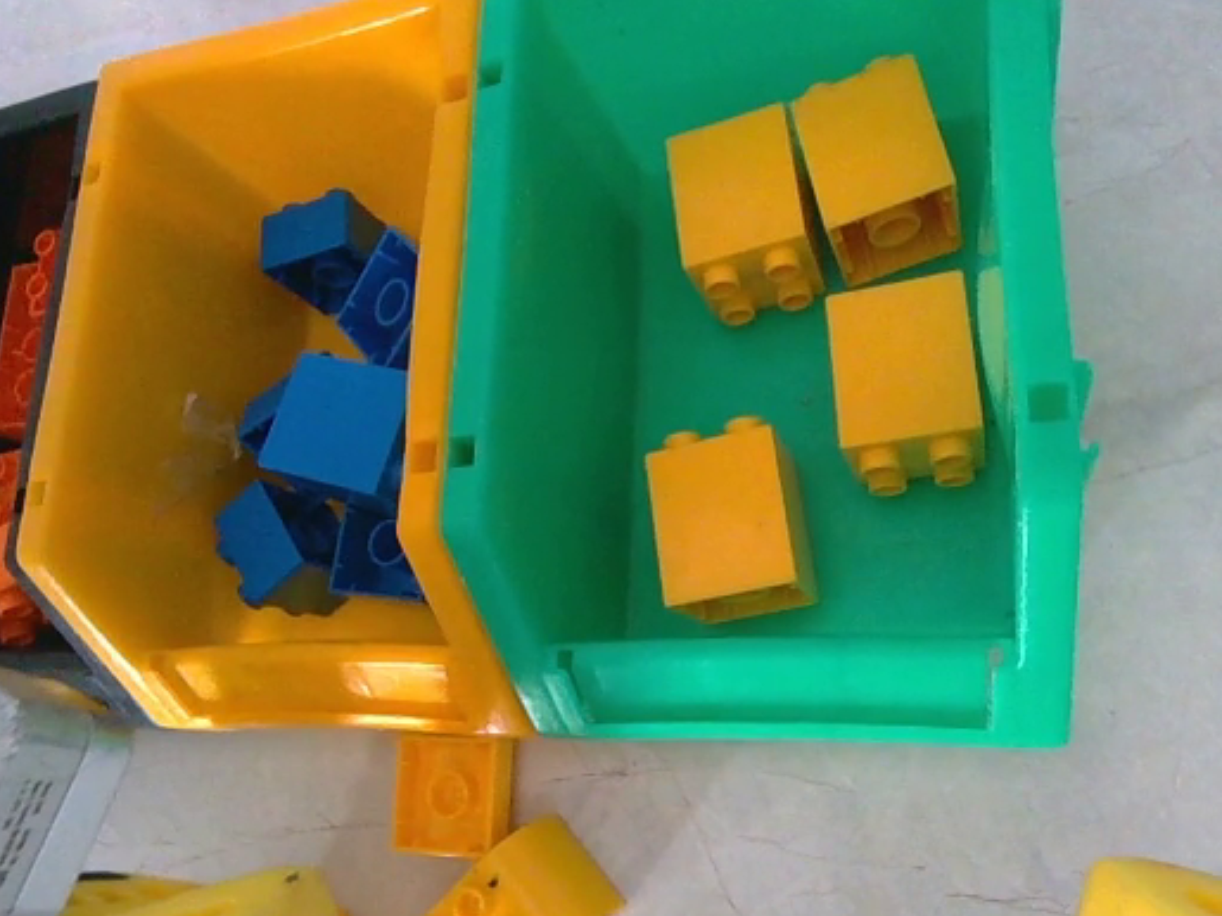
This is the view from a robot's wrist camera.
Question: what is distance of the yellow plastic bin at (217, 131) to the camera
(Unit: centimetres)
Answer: 26.1 cm.

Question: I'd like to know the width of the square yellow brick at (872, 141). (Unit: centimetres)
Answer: 3.1 cm.

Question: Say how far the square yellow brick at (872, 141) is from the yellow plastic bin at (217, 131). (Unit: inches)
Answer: 7.2 in.

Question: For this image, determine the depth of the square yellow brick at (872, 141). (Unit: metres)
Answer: 0.224 m.

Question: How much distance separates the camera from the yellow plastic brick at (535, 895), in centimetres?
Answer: 23.5 cm.

